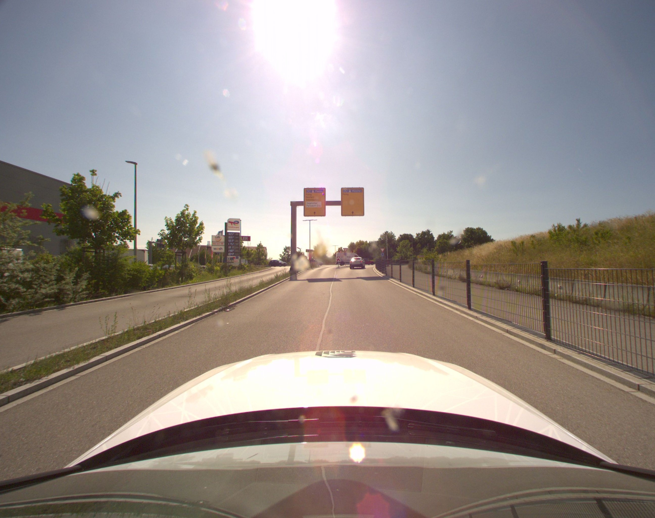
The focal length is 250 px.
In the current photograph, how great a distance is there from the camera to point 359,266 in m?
32.7

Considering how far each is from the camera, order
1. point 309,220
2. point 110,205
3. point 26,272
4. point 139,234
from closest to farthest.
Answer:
point 26,272 → point 110,205 → point 139,234 → point 309,220

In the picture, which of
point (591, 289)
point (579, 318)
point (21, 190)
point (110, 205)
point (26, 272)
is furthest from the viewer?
point (21, 190)

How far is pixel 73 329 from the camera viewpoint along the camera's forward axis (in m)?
5.63

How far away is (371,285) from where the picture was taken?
1326 cm

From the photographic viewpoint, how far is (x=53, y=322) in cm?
612

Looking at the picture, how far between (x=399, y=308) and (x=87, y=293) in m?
10.7

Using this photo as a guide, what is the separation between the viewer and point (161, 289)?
39.4 feet

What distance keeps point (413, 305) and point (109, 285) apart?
1259 centimetres

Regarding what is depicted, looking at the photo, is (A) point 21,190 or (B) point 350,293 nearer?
(B) point 350,293

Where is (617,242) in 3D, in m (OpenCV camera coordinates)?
(15.67, -0.82, 13.44)

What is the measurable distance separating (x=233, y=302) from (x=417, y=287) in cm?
806

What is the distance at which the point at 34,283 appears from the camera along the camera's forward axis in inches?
349

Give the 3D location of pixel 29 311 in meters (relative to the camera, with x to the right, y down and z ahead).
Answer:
(-8.60, 1.50, 6.97)

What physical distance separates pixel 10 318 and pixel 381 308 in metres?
10.0

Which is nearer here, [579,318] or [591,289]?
[579,318]

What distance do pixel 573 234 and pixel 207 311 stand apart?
934 inches

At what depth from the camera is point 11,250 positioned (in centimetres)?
793

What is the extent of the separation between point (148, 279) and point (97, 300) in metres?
3.86

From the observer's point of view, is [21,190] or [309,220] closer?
[21,190]

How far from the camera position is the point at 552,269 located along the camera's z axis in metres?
13.5

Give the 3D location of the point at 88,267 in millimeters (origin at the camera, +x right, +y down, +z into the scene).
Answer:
(-10191, 417, 10230)

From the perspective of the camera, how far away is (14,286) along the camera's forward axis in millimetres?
7275
